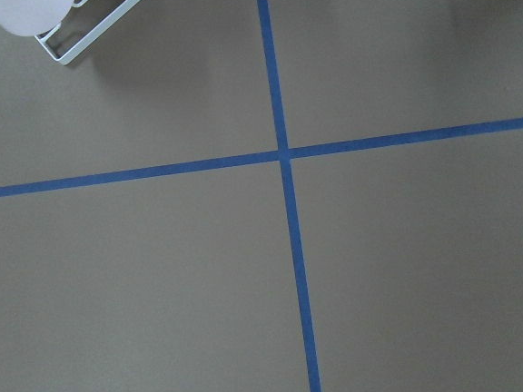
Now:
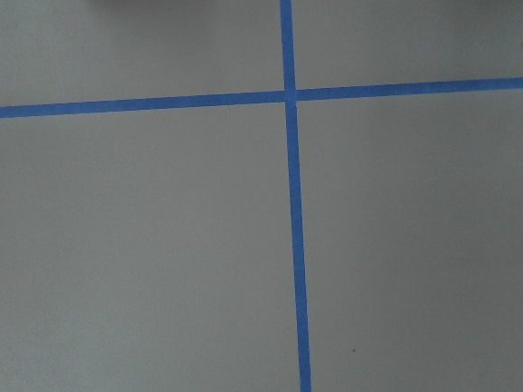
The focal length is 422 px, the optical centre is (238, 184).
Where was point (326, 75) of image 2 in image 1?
[316, 133]
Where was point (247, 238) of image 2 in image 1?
[254, 289]
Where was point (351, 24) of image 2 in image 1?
[336, 85]
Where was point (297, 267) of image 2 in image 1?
[303, 314]
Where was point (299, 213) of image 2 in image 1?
[301, 263]
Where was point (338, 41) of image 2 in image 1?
[324, 101]
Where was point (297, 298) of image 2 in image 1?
[305, 345]
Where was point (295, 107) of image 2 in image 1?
[289, 164]
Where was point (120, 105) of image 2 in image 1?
[132, 175]
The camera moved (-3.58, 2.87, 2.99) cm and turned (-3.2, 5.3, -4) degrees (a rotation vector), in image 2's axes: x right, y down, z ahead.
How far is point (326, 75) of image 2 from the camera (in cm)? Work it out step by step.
Match in image 1: (316, 133)
Lens distortion: small
With the camera's turn undone = (316, 133) rotated by (3.2, -5.3, 4) degrees = (281, 114)
Parallax in x = 281 - 326 = -45 px
Pixels from centre = 281 - 238 = 43 px
Depth = (focal length * move right - pixels from centre * move ahead) / parallax = (422 * (-3.58) - 43 * 2.99) / (-45) = (-1510.76 - 128.57) / (-45) = -1639.33 / (-45) = 36.4 cm
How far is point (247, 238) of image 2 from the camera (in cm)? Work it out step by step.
Match in image 1: (254, 289)
Lens distortion: small
With the camera's turn undone = (254, 289) rotated by (3.2, -5.3, 4) degrees = (209, 264)
Parallax in x = 209 - 247 = -38 px
Pixels from centre = 209 - 238 = -29 px
Depth = (focal length * move right - pixels from centre * move ahead) / parallax = (422 * (-3.58) - (-29) * 2.99) / (-38) = (-1510.76 - (-86.71)) / (-38) = -1424.05 / (-38) = 37.5 cm
